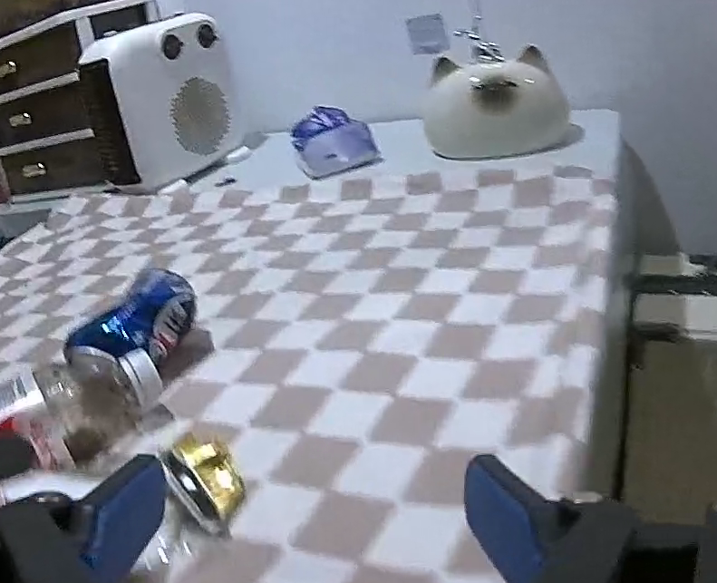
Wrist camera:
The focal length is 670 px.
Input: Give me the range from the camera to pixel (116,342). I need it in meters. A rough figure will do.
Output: 0.43 m
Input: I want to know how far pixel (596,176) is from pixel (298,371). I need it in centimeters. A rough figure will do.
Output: 35 cm
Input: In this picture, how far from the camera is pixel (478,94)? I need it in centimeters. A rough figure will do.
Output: 73 cm
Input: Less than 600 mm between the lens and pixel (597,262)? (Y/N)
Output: Y
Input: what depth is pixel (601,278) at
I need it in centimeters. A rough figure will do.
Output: 44 cm
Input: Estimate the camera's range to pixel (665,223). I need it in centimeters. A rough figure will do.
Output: 91 cm
